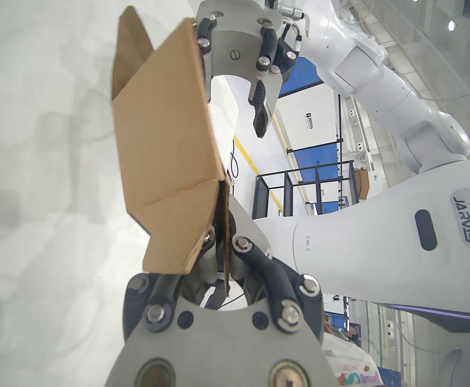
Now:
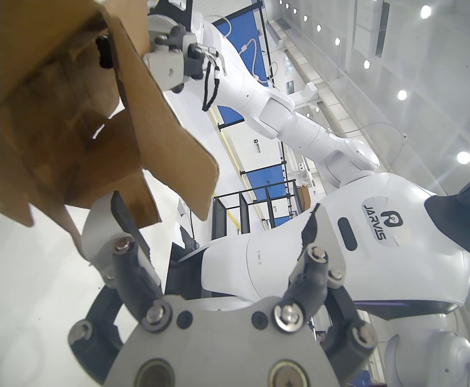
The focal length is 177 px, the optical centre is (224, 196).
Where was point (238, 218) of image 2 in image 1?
[281, 199]
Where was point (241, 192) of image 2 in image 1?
[286, 172]
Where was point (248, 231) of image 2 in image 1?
[290, 214]
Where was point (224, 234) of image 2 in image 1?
[265, 215]
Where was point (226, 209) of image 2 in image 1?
[269, 189]
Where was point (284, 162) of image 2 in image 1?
[340, 140]
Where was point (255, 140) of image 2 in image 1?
[308, 114]
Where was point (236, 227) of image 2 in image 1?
[277, 208]
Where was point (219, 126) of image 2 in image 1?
hidden
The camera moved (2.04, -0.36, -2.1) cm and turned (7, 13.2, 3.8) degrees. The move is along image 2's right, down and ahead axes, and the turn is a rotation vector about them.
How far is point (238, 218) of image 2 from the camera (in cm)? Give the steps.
In image 1: (281, 199)
Lens distortion: small
Without the rotation = (281, 199) rotated by (-7, -13.2, -3.8) degrees = (239, 218)
Shift in x = 239 - 238 = 1 px, too small to triangulate
Estimated depth ~ 320.6 cm
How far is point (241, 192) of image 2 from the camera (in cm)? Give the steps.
In image 1: (286, 172)
Lens distortion: small
Without the rotation = (286, 172) rotated by (-7, -13.2, -3.8) degrees = (242, 192)
Shift in x = 242 - 241 = 1 px, too small to triangulate
Estimated depth ~ 229.1 cm
